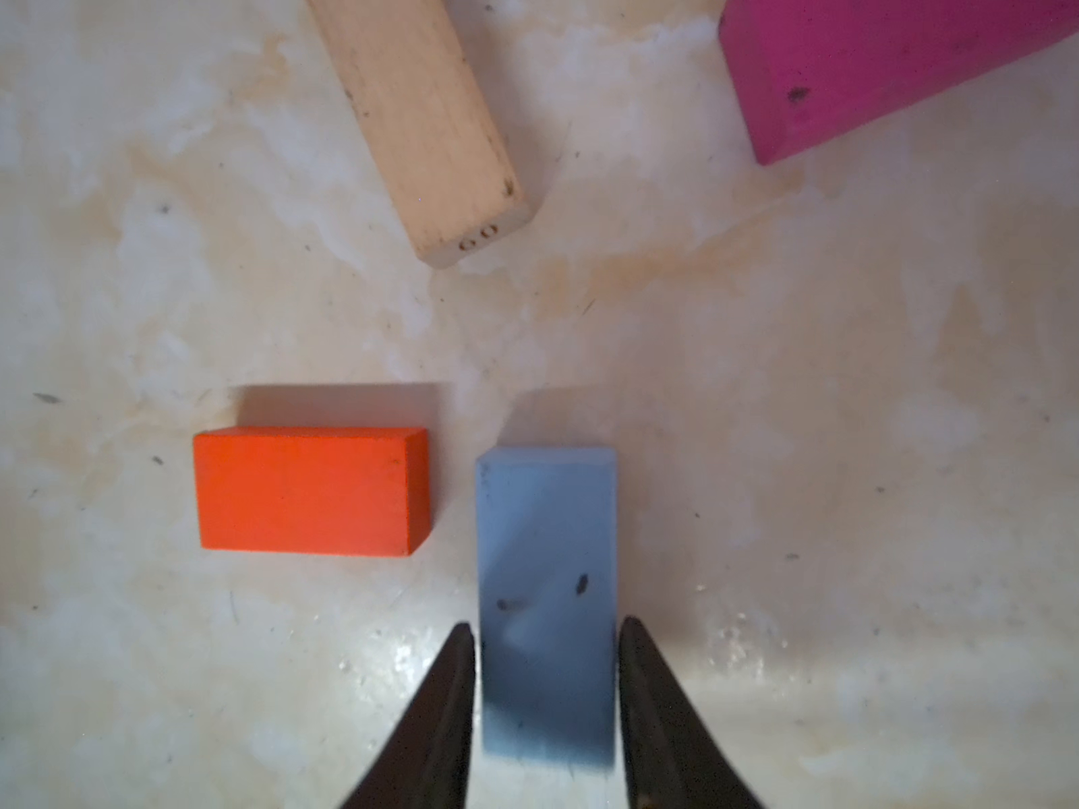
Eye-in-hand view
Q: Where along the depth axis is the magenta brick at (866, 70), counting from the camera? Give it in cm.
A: I'd estimate 7.9 cm.
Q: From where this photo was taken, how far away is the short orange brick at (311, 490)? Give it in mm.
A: 100 mm from the camera.
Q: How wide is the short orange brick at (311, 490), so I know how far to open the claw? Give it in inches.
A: 1.0 in, roughly.
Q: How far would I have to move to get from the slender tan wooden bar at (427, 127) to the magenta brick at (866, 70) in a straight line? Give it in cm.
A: It comes to 8.0 cm.
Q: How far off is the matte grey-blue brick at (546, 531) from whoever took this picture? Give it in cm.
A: About 9.0 cm from the camera.
